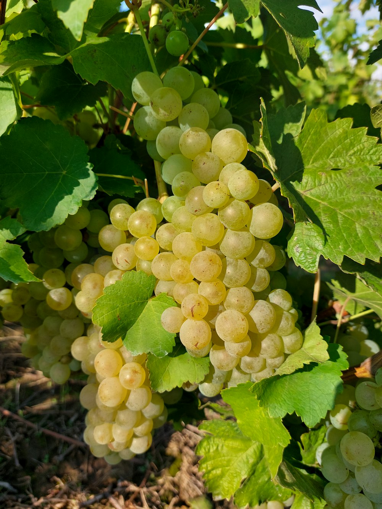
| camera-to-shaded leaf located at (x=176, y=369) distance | 25 cm |
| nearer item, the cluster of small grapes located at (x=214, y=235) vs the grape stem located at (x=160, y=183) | the cluster of small grapes |
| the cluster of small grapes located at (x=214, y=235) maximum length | 15 cm |
